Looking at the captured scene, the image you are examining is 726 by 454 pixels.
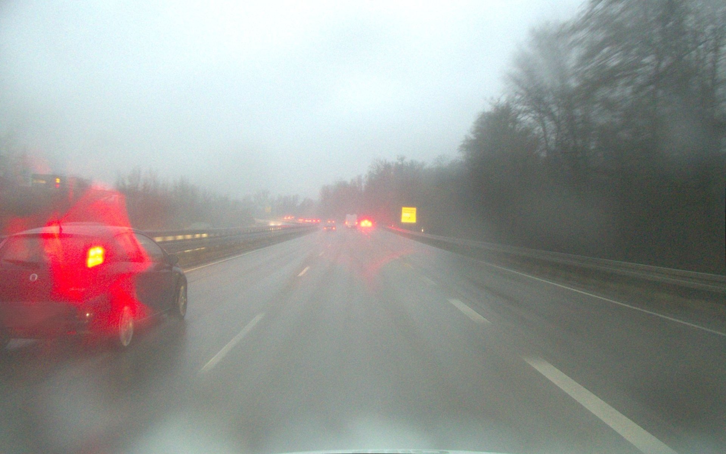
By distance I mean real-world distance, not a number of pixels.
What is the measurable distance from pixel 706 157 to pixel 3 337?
19.4 meters

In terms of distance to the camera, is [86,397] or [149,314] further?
[149,314]

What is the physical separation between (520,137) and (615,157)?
1425 centimetres

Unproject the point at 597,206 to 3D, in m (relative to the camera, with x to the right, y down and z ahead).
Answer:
(9.82, -0.70, 26.27)

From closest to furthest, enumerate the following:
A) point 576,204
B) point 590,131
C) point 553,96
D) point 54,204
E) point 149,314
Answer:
point 149,314 → point 590,131 → point 553,96 → point 576,204 → point 54,204

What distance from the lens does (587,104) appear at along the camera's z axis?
77.0ft

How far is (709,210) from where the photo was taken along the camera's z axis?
63.0 ft

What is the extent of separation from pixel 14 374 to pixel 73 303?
74cm

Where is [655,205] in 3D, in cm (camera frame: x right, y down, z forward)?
(1130, -66, 2407)

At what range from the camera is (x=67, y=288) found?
5.55 m

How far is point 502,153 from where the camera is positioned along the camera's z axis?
37716 millimetres

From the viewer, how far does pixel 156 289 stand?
8.39m

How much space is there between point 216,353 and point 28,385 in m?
2.27

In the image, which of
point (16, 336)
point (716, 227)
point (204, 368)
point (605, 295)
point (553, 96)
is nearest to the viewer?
point (16, 336)

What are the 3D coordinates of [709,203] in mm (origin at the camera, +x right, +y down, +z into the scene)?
(10780, -590, 19297)

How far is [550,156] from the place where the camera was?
28941 millimetres

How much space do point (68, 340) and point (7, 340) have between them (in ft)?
2.21

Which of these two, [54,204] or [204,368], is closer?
[204,368]

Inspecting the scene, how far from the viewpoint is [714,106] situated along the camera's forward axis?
64.0 feet

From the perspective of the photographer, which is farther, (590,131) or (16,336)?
(590,131)

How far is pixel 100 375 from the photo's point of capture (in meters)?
6.10

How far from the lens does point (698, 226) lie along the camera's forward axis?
72.0ft

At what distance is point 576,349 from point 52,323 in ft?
19.7
